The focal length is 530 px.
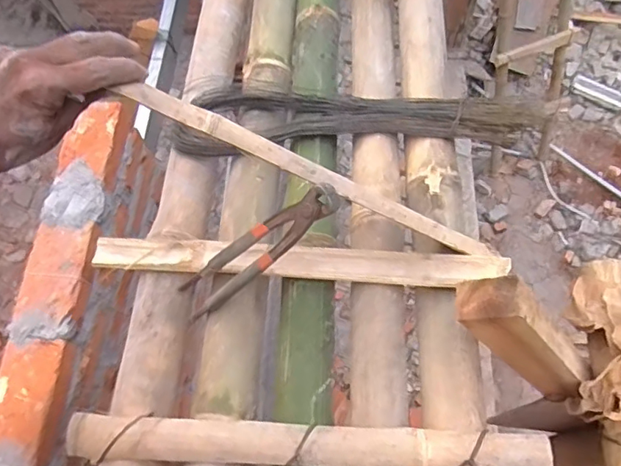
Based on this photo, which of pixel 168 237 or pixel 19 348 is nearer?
pixel 168 237

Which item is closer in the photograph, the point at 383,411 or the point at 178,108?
the point at 178,108

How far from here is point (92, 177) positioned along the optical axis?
2.598 ft

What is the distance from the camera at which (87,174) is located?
0.80m

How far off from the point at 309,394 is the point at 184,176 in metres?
0.30

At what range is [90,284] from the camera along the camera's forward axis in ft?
2.48

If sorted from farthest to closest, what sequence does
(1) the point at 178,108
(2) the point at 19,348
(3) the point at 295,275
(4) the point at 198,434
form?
(2) the point at 19,348 → (3) the point at 295,275 → (4) the point at 198,434 → (1) the point at 178,108

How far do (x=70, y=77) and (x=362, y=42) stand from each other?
424 millimetres

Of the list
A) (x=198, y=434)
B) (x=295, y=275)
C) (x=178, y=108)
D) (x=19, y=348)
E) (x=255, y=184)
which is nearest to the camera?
(x=178, y=108)

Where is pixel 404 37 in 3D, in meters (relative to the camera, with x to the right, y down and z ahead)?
(0.128, -0.265, 0.722)

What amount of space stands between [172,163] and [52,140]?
0.23 metres

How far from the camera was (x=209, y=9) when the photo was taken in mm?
759

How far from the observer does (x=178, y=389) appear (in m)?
0.56

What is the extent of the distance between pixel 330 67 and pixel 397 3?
157mm

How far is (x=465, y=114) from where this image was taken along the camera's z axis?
2.018ft

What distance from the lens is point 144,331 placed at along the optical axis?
0.56m

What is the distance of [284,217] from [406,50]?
338mm

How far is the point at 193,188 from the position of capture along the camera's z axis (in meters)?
0.64

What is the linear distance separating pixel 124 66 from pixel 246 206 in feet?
0.77

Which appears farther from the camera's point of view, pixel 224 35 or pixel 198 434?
pixel 224 35

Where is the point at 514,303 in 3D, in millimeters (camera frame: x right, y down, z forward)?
(164, 57, 427)

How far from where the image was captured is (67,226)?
76.4cm

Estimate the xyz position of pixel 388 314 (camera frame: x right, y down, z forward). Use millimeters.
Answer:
(79, 83, 540)
